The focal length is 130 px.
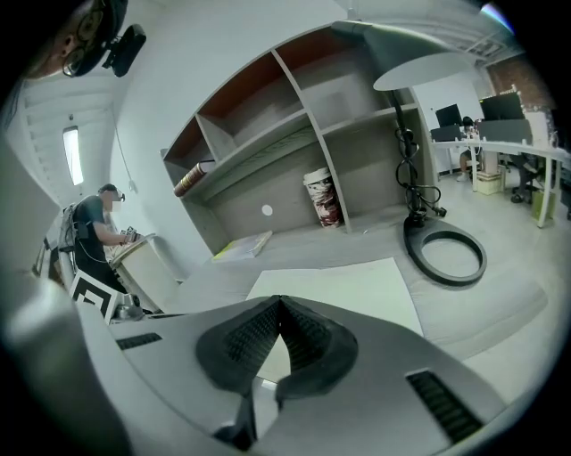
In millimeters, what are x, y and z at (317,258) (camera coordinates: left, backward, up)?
(-85, -321, -68)

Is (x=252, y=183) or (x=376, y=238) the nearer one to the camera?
(x=376, y=238)

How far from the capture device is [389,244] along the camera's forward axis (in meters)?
0.25

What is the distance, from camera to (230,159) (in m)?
0.38

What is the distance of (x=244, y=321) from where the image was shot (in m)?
0.07

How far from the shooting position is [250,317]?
0.07 m

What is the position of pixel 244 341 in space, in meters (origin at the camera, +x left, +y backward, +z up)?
(0.021, -0.061, -0.062)

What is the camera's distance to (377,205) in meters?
0.41

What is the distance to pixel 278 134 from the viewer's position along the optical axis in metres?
0.34

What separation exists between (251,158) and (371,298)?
526mm

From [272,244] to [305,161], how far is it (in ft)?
1.05

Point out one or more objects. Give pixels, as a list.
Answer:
- long white table [503, 145]

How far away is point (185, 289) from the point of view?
1.455ft

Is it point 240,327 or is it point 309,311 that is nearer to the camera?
point 240,327

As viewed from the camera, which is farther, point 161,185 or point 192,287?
point 161,185

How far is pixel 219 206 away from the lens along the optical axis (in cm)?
64.5

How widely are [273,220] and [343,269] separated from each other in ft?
1.28

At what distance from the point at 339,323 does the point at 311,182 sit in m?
0.36
